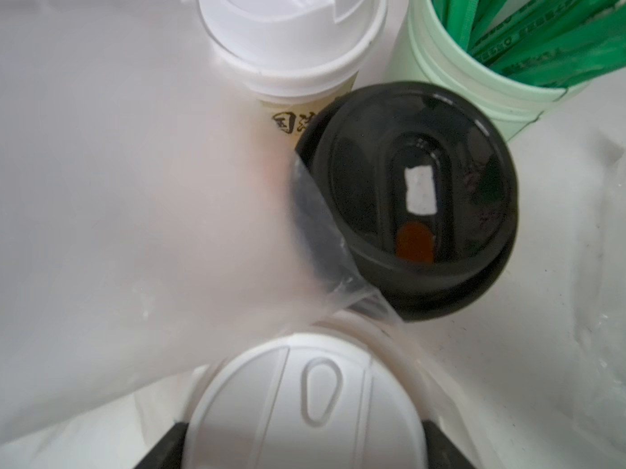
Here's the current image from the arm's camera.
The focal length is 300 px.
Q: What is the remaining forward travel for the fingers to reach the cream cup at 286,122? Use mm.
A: about 104 mm
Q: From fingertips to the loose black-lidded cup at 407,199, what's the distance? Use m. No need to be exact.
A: about 0.08 m
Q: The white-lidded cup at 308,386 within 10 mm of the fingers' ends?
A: no
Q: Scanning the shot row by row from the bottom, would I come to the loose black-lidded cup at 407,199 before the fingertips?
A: no
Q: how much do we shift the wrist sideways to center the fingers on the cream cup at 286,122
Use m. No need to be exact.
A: left: 0.01 m
